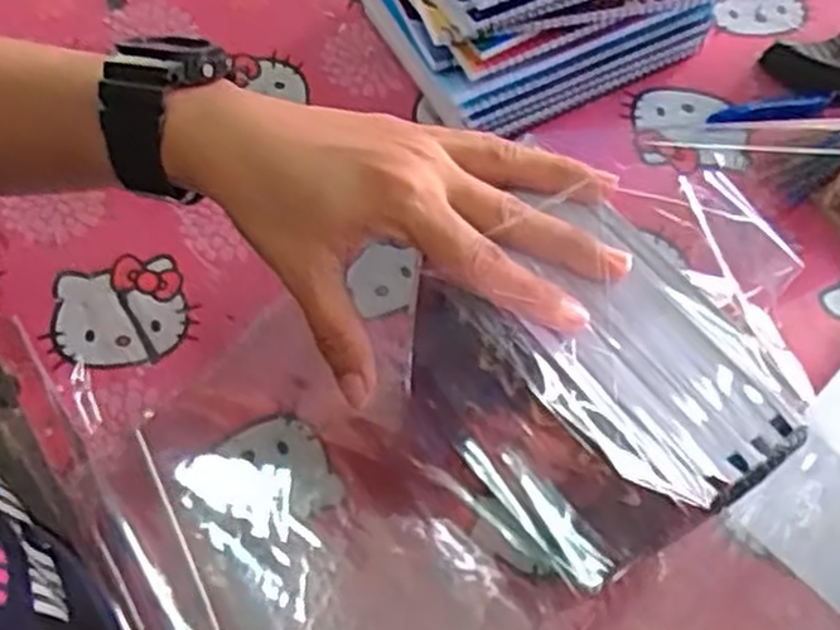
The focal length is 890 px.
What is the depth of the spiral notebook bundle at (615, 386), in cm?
40.9
